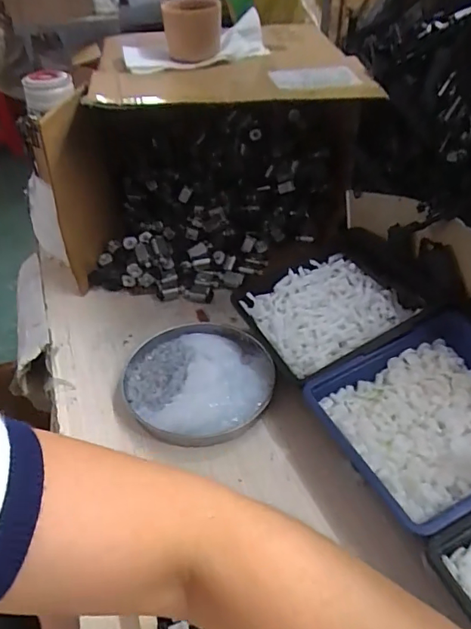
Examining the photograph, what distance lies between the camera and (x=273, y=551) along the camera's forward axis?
198 millimetres

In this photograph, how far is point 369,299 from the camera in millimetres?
470

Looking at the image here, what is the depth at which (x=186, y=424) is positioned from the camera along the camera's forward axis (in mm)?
419

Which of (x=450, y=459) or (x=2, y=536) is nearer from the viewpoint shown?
(x=2, y=536)

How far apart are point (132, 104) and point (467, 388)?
0.392 m

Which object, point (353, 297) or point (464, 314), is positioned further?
point (353, 297)

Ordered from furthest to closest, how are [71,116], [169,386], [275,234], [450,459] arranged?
[275,234]
[71,116]
[169,386]
[450,459]

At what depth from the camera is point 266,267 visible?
1.976 ft

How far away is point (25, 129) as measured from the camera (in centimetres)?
54.2

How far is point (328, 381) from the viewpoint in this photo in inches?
15.88

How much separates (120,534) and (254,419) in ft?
0.817

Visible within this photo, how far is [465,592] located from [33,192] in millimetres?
586

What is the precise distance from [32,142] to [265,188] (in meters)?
0.311

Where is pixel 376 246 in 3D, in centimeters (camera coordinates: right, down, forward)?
(15.2, -7.3, 51.3)

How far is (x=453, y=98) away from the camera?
42.4cm

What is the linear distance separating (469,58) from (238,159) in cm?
32.9

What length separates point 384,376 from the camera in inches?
16.43

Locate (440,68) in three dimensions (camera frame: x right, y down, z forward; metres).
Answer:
(0.192, -0.230, 0.445)

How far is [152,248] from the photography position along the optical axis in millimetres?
584

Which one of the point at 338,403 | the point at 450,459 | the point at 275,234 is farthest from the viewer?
the point at 275,234

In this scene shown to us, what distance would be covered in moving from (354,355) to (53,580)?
30.2 centimetres

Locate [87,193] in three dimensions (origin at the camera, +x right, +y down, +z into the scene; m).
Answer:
(-0.201, -0.164, 0.645)

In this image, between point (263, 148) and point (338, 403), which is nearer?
point (338, 403)
